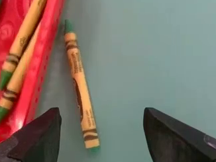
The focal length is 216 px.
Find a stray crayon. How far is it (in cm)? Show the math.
Pixel: (80, 86)
Edge pixels: (67, 20), (93, 148)
Span in the image = sqrt((93 - 67)^2 + (148 - 20)^2) = 131 px
True span: about 10.3 cm
Depth = focal length * true span / span in the image = 216 * 10.3 / 131 = 17.0 cm
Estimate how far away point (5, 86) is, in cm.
16.6
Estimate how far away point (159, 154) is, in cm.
8.9
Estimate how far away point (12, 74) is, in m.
0.169
